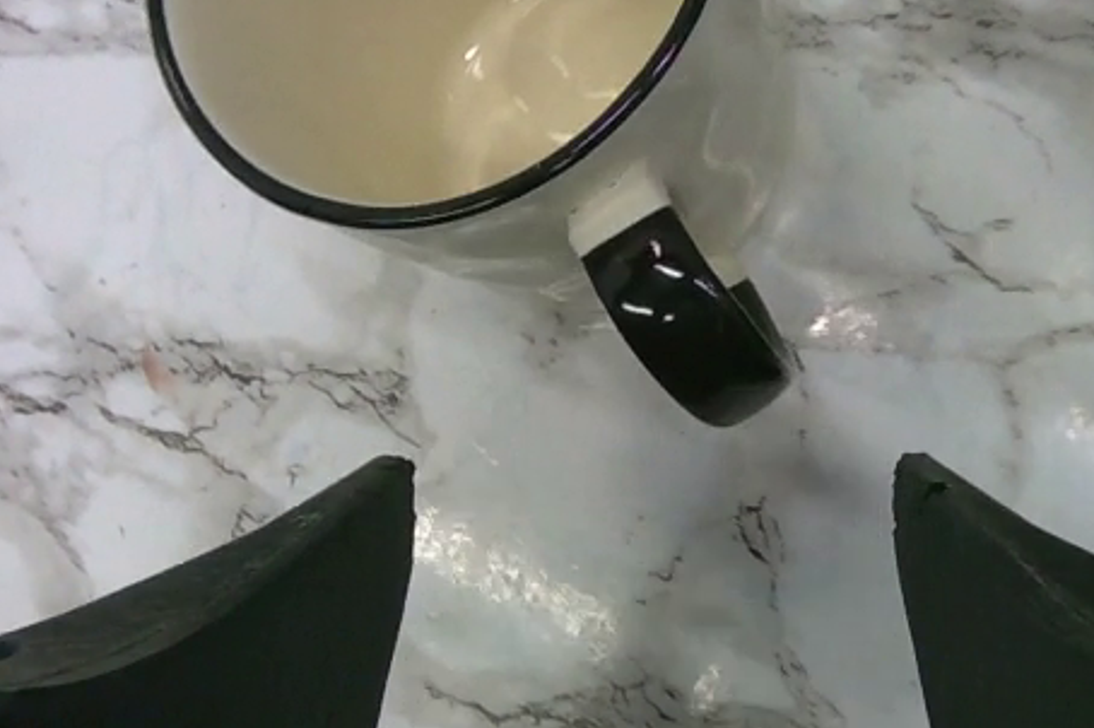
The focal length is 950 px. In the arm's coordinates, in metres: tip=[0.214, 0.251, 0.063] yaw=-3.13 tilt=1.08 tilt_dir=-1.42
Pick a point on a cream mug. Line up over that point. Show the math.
Cream mug: pixel (461, 8)
Where the gripper would land: (720, 495)
Gap right in the image ≈ -0.051 m
Gap up in the image ≈ 0.106 m
Image right, in the arm's axes = (cos(yaw), sin(yaw)) = (cos(-3.13), sin(-3.13)) = (-1.000, -0.012)
Image up, in the arm's axes = (-sin(yaw), cos(yaw)) = (0.012, -1.000)
Move = gap right * image right + gap up * image up = -0.051 * (-1.000, -0.012) + 0.106 * (0.012, -1.000) = (0.052, -0.105) m
Goal = tip + move = (0.214, 0.251) + (0.052, -0.105) = (0.266, 0.146) m
Length of the move = sqrt(0.052^2 + (-0.105)^2) = 0.117 m
Lined up before the move (within 0.02 m)? 0.117 >= 0.02, so no
